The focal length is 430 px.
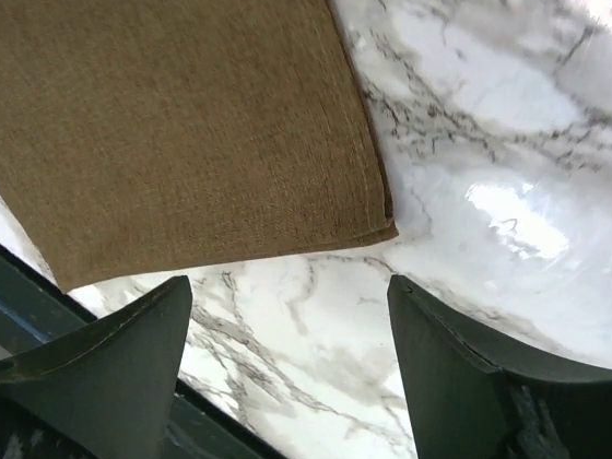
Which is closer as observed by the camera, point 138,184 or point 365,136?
point 365,136

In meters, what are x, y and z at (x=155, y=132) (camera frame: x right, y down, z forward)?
(-0.074, -0.048, 0.211)

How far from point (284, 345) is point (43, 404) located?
0.678ft

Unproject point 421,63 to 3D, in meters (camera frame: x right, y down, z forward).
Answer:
(0.043, -0.062, 0.160)

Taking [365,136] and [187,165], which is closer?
[365,136]

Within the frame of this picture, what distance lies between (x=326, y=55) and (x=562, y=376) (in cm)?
14.3

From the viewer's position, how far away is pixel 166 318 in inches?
4.90

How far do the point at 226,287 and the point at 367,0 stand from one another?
17.3 centimetres

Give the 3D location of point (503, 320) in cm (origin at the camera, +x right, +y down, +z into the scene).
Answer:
(9.4, 4.3, 20.3)

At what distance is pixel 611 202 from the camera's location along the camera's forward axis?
0.527ft

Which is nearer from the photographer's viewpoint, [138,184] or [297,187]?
[297,187]

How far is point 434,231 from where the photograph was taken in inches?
7.57

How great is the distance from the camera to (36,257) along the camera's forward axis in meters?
0.32

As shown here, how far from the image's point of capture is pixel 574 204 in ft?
0.54

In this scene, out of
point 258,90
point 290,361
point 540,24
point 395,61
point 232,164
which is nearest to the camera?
point 540,24

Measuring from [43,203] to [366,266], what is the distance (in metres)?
0.20

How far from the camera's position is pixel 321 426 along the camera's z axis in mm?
295

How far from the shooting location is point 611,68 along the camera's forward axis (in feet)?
0.46

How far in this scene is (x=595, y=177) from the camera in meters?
0.16

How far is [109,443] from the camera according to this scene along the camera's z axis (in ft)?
0.29

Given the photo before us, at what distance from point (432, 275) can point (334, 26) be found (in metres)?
0.12

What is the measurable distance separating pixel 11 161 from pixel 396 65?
228 millimetres

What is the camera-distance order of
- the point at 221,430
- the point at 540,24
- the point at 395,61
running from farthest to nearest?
the point at 221,430 > the point at 395,61 > the point at 540,24
